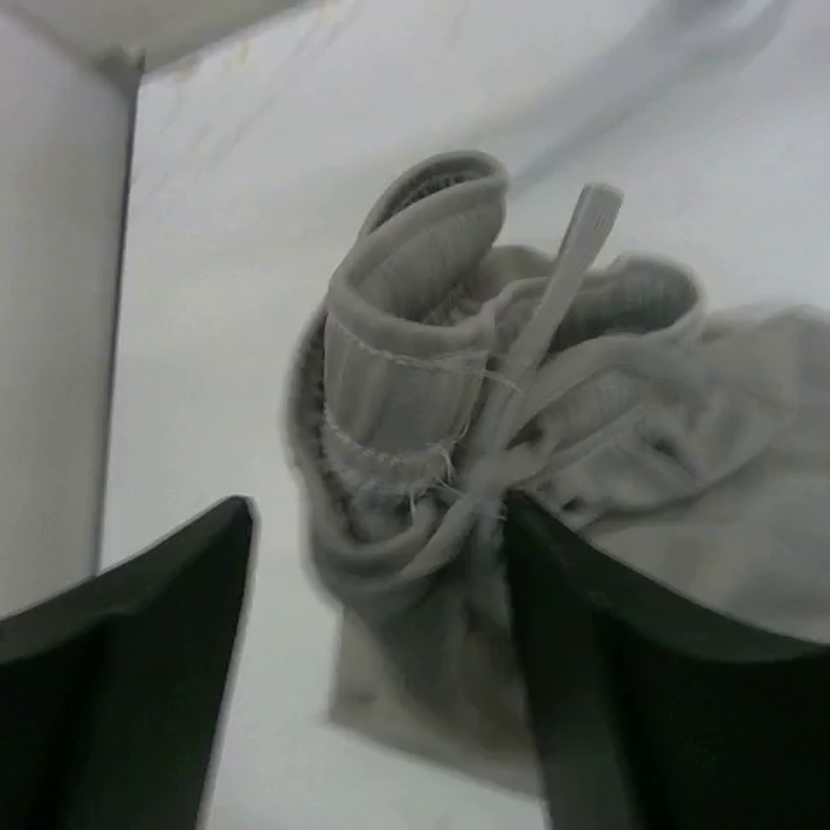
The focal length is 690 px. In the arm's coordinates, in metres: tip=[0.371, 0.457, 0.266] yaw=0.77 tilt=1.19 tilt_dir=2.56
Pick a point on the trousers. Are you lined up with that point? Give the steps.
Trousers: pixel (744, 450)
Going straight down, the gripper lands at: (391, 511)
Offset right in the picture ≈ 0.064 m
Offset up in the picture ≈ 0.038 m
Picture right, in the arm's axes = (cos(yaw), sin(yaw)) = (cos(0.77), sin(0.77)) = (0.718, 0.696)
Picture up, in the arm's axes = (-sin(yaw), cos(yaw)) = (-0.696, 0.718)
Move = offset right * picture right + offset up * picture up = 0.064 * (0.718, 0.696) + 0.038 * (-0.696, 0.718) = (0.020, 0.072) m
New position = tip + move = (0.371, 0.457) + (0.020, 0.072) = (0.391, 0.529) m
Distance to move = sqrt(0.020^2 + 0.072^2) = 0.075 m
Lined up (within 0.02 m)? 0.075 >= 0.02, so no
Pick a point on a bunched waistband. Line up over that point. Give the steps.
Bunched waistband: pixel (398, 329)
Going straight down, the gripper lands at: (391, 511)
Offset right in the picture ≈ 0.016 m
Offset up in the picture ≈ 0.033 m
Picture right, in the arm's axes = (cos(yaw), sin(yaw)) = (cos(0.77), sin(0.77)) = (0.718, 0.696)
Picture up, in the arm's axes = (-sin(yaw), cos(yaw)) = (-0.696, 0.718)
Move = offset right * picture right + offset up * picture up = 0.016 * (0.718, 0.696) + 0.033 * (-0.696, 0.718) = (-0.011, 0.035) m
New position = tip + move = (0.371, 0.457) + (-0.011, 0.035) = (0.360, 0.492) m
Distance to move = sqrt((-0.011)^2 + 0.035^2) = 0.037 m
Lined up before moving (within 0.02 m)? 0.037 >= 0.02, so no
